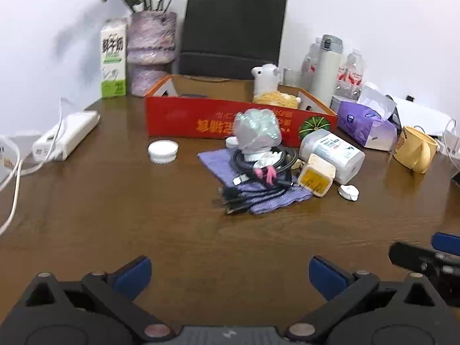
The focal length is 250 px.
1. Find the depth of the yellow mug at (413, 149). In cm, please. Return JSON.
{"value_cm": 40.7}
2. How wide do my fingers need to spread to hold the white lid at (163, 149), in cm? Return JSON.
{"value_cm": 4.1}
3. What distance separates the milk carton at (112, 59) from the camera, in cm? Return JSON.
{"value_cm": 53.3}
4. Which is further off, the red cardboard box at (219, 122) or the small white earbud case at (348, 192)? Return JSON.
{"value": "red cardboard box"}
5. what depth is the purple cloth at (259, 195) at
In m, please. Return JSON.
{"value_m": 0.270}
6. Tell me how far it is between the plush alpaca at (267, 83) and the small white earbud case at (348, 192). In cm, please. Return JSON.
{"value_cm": 32.4}
